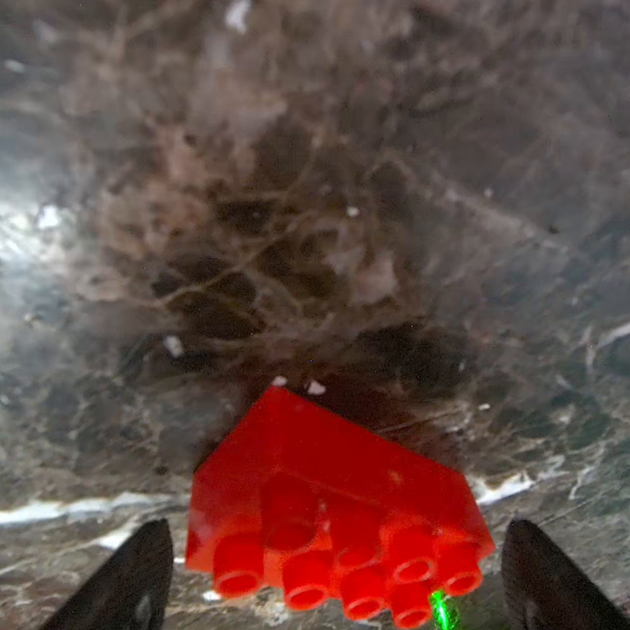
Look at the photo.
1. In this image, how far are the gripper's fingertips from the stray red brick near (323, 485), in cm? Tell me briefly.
approx 2.4 centimeters
